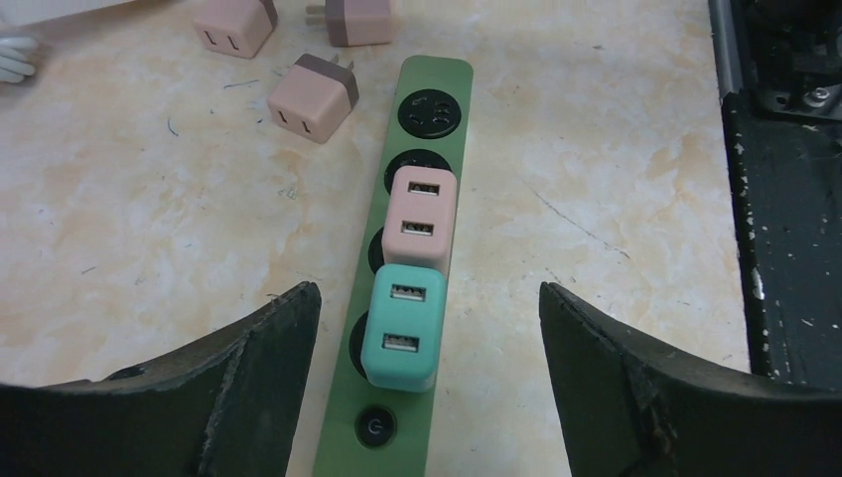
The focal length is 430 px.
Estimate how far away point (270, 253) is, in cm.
24.4
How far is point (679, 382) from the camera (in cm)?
6.8
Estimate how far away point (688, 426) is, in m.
0.06
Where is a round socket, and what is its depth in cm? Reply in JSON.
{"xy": [428, 109], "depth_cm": 25.1}
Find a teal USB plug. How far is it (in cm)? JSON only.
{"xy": [401, 342], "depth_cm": 14.9}
